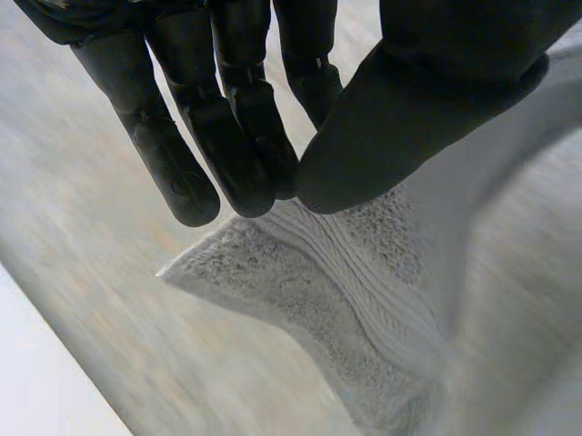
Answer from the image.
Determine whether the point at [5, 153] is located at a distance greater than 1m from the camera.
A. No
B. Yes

A

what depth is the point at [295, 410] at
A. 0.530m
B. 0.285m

A

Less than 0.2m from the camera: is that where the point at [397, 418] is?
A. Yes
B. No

B

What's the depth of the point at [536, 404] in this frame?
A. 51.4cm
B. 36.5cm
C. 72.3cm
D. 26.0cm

A

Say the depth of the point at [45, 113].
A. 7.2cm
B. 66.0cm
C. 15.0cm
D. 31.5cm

B

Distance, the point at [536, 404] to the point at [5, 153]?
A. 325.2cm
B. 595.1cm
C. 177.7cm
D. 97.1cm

D

